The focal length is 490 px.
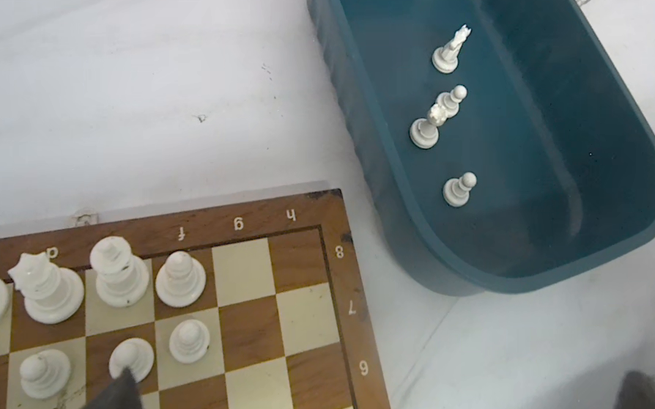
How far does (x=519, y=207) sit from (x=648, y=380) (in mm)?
222

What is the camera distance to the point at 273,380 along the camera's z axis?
23.0cm

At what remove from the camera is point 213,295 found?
23.6cm

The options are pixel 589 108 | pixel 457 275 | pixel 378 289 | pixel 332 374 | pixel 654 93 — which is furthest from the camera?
pixel 654 93

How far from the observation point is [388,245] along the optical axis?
10.92 inches

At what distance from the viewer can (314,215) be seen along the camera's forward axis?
25.8cm

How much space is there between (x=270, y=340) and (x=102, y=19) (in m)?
0.20

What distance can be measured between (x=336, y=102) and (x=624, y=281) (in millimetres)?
210

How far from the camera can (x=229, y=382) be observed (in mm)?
226

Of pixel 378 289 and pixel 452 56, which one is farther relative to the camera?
pixel 452 56

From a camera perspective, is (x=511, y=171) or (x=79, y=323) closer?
(x=79, y=323)

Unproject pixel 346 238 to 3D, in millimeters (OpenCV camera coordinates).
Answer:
(11, 15, 257)

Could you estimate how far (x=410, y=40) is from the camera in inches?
12.93

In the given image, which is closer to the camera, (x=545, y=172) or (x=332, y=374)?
(x=332, y=374)

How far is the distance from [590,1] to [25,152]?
1.397ft

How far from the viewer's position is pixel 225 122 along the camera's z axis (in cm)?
28.3

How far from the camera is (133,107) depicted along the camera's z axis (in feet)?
0.90

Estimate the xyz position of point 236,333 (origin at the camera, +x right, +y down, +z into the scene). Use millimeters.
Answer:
(-38, 51, 233)

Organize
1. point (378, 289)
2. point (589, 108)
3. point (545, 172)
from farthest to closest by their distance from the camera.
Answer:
point (545, 172)
point (589, 108)
point (378, 289)

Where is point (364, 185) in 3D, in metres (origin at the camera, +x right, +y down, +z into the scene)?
(0.023, -0.011, 0.286)

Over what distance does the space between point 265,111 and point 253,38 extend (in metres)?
0.05

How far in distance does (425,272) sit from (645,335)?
0.524 feet

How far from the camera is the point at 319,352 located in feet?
0.78
